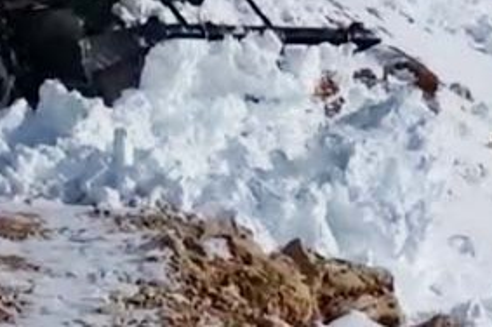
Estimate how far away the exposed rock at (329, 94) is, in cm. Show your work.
Endpoints: (319, 78), (340, 111)
True span ≈ 28.6 cm
Span in pixels = sqrt((340 - 319)^2 + (111 - 78)^2) = 39 px
Focal length ≈ 2190 px
Depth = focal length * true span / span in pixels = 2190 * 28.6 / 39 = 1606.0 cm
